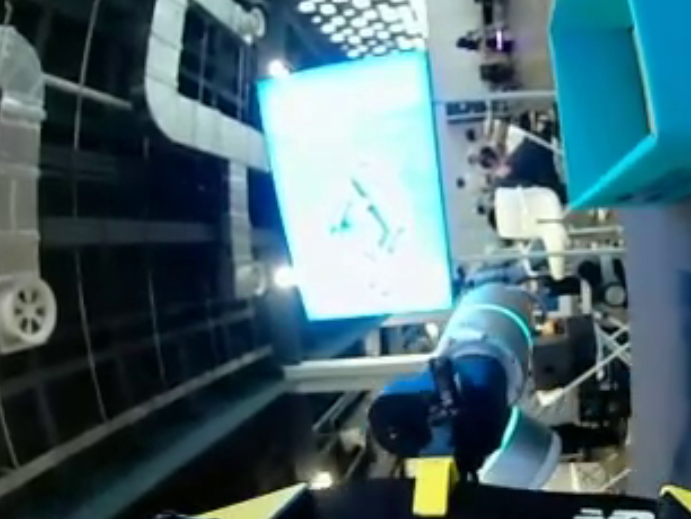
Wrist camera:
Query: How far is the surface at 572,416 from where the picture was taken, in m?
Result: 2.95 metres
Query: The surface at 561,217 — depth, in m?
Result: 2.60 metres
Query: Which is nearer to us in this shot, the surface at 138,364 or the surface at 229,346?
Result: the surface at 138,364
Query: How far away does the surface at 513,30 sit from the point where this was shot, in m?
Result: 6.24 metres
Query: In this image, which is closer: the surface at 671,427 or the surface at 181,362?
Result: the surface at 671,427
